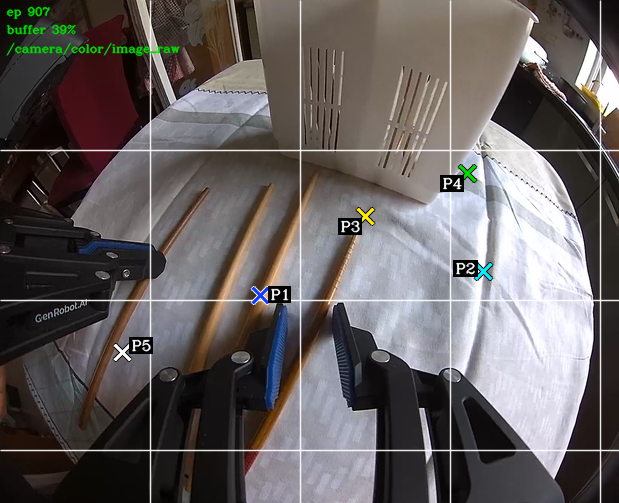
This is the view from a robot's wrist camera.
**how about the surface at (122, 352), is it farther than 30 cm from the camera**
no

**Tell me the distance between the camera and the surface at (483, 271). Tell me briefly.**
Its depth is about 13.7 cm.

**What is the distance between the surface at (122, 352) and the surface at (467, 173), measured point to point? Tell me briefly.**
roughly 31.8 cm

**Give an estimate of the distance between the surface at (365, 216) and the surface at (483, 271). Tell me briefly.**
Roughly 9.7 cm in a straight line.

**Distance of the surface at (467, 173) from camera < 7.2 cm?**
no

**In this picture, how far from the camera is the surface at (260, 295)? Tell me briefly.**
Its depth is about 13.2 cm.

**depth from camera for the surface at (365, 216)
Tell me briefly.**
Around 15.5 cm.

